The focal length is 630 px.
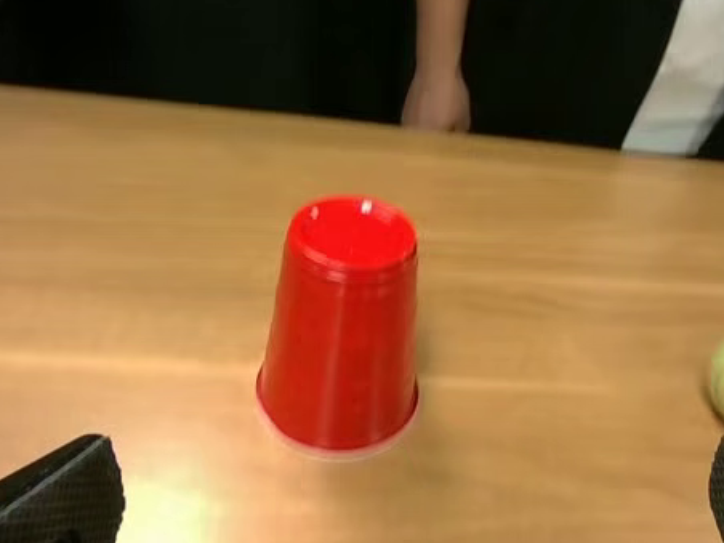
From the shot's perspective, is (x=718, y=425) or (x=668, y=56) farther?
(x=668, y=56)

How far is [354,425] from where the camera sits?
32.8cm

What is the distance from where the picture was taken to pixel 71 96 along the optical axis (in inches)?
25.17

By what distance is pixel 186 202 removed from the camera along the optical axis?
0.51m

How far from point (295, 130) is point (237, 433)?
0.37 meters

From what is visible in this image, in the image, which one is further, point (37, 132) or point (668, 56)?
point (668, 56)

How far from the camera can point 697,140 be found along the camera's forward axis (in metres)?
0.69

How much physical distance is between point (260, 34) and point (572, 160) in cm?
35.6

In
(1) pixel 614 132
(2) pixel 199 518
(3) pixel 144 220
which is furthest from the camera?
(1) pixel 614 132

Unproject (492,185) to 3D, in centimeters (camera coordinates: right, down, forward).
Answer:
(12.4, -8.2, 58.4)

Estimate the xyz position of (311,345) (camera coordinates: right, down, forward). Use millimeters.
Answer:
(-24, 35, 304)

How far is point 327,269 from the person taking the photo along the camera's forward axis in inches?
11.17

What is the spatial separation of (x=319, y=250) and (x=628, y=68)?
1.707ft

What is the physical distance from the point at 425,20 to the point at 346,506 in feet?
1.71

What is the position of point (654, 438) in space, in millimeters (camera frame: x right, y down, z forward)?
(173, 99, 361)

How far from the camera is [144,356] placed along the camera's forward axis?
14.92 inches

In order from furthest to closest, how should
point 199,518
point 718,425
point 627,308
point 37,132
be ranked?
point 37,132 > point 627,308 > point 718,425 > point 199,518

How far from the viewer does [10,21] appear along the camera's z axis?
2.221ft

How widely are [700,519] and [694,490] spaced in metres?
0.02

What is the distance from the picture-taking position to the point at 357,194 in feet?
1.79

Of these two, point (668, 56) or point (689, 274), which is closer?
point (689, 274)

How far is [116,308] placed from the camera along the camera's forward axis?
40.9 cm

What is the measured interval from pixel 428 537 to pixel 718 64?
602mm
